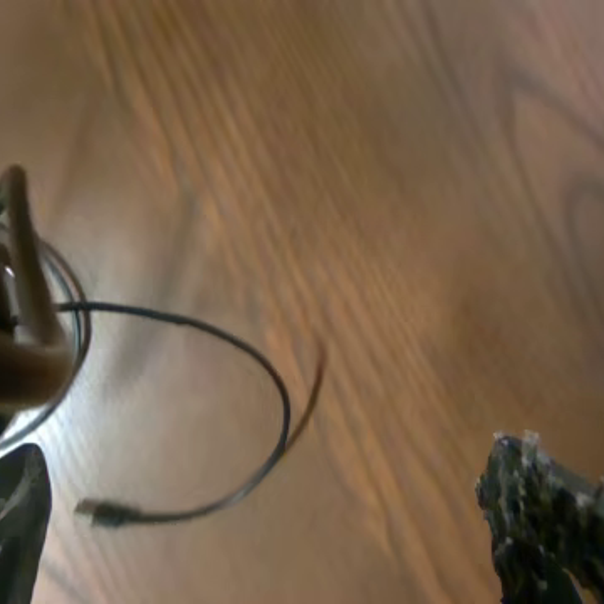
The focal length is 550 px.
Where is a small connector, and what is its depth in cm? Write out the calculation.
Position in the image: (109, 514)
Endpoints: (76, 510), (137, 518)
Apparent span = √((137 - 76)² + (518 - 510)²) = 62 px
Physical span ≈ 4.0 cm
Distance = focal length · physical span / apparent span = 550 · 4.0 / 62 = 35.5 cm
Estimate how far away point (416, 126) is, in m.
0.380
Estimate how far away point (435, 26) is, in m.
0.387
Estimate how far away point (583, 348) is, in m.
0.373
